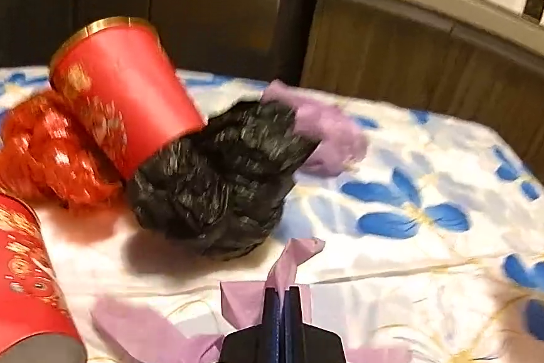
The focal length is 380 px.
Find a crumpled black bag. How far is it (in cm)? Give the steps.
Pixel: (219, 182)
Edge pixels: (161, 234), (295, 130)
Size in pixels = √((295 - 161)² + (234 - 130)²) = 170 px
Actual size ≈ 8.0 cm
Depth = focal length × actual size / size in pixels = 380 × 8.0 / 170 = 17.9 cm
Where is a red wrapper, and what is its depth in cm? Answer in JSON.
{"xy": [42, 157], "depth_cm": 17.2}
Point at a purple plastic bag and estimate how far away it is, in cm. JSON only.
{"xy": [161, 340], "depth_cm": 14.3}
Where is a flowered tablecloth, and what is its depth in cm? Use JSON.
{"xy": [445, 208], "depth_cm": 27.3}
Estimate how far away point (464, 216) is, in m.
0.269
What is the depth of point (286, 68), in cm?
86.9
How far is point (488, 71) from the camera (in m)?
0.706
